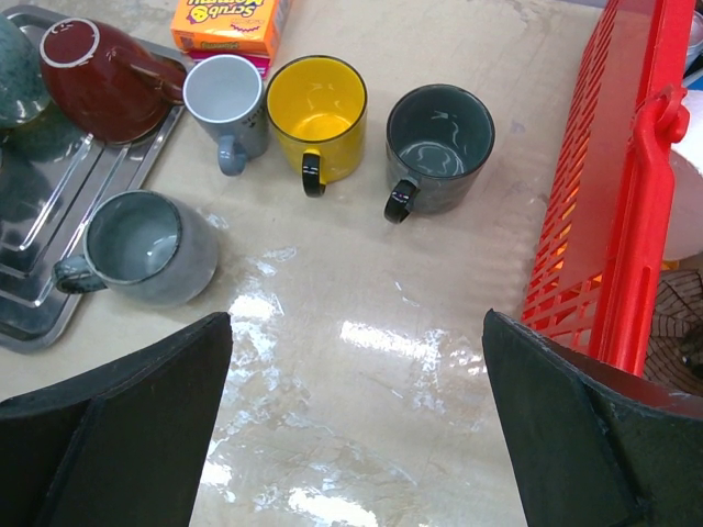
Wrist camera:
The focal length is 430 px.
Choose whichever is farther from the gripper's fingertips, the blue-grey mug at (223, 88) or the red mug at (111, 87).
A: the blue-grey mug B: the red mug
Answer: B: the red mug
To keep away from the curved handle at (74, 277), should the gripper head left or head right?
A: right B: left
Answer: A: right
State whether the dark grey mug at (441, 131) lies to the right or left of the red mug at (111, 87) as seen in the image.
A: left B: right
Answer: B: right
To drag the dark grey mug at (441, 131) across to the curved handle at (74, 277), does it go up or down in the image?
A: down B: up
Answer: A: down
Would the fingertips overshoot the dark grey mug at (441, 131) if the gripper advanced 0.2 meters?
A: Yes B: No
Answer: B: No
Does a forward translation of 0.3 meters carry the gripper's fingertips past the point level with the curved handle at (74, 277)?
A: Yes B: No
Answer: A: Yes
